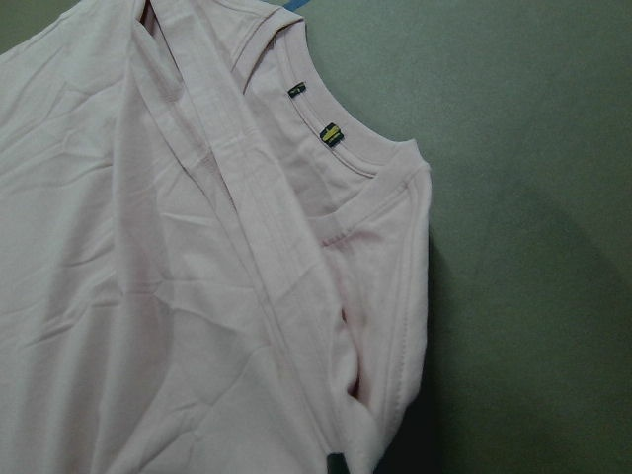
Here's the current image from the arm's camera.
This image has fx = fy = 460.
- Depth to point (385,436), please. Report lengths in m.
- about 0.181 m
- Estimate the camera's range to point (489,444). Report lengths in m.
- about 0.218 m
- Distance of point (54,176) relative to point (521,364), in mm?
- about 339 mm
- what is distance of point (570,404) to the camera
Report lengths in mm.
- about 214 mm
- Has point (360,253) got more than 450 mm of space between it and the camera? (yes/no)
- no
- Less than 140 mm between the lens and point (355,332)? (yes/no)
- no
